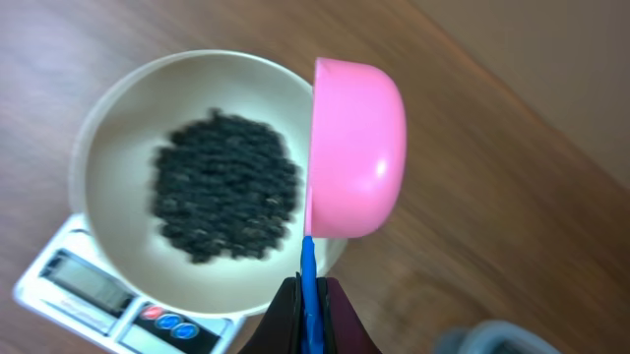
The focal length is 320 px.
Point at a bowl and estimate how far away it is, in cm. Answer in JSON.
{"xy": [160, 98], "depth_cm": 21.6}
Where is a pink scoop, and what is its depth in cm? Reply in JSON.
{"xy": [359, 129], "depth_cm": 9.9}
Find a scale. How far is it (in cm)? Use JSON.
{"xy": [71, 289], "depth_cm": 23.3}
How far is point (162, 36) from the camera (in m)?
0.303
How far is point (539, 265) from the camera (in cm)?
38.9
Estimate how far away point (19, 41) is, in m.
0.267
